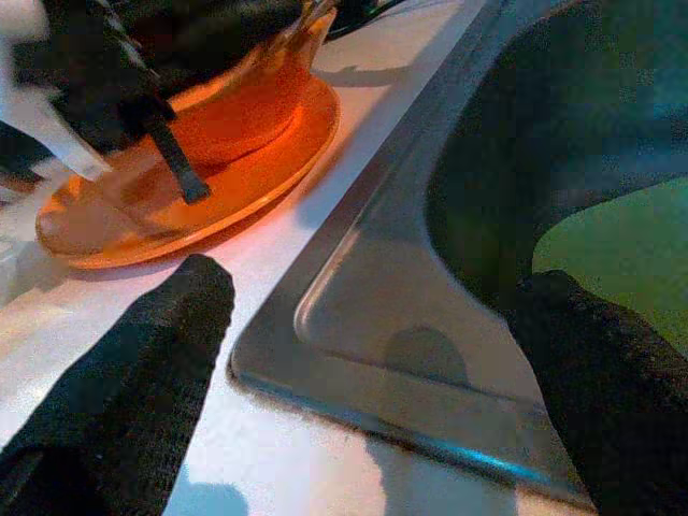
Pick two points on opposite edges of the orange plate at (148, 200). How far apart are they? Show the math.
True size ≈ 20.3 cm
Opposite edges: (44, 244), (338, 122)
Size in the image = √((338 − 44)² + (244 − 122)²) = 318 px
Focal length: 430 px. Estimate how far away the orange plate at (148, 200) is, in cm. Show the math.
Distance from the camera = focal length × true size ÷ size in the image = 430 × 20.3 ÷ 318 = 27.4 cm
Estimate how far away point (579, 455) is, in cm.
7.5
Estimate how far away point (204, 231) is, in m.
0.222
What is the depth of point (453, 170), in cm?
23.8
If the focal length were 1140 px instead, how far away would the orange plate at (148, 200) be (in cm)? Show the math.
Distance from the camera = focal length × true size ÷ size in the image = 1140 × 20.3 ÷ 318 = 72.8 cm
